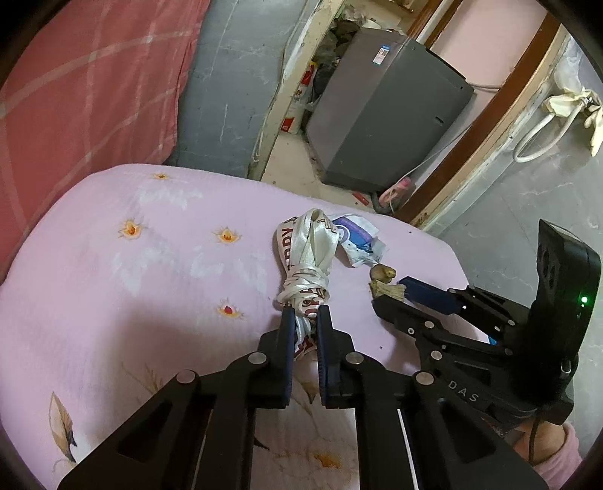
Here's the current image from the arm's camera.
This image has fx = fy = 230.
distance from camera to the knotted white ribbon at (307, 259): 0.14 m.
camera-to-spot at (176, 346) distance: 0.09 m.
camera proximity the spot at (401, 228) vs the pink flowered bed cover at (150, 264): The pink flowered bed cover at (150, 264).
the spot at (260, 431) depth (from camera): 0.08 m.
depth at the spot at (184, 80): 0.31 m.
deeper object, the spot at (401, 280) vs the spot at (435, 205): The spot at (435, 205).
